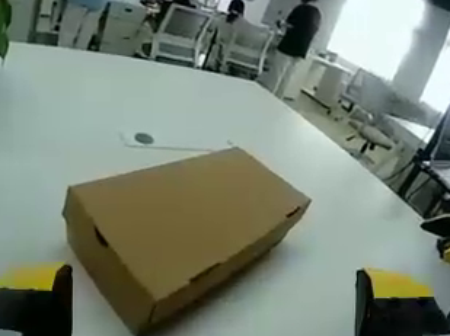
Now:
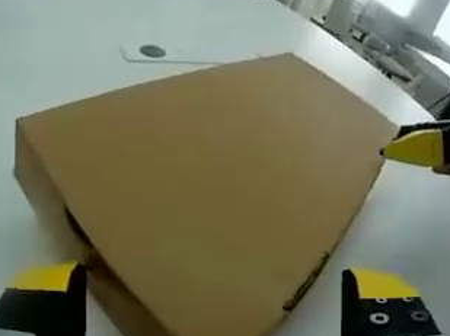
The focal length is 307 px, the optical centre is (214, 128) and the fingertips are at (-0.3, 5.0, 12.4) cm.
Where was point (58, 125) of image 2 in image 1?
[97, 194]
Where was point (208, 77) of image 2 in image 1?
[182, 168]
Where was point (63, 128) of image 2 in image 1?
[100, 197]
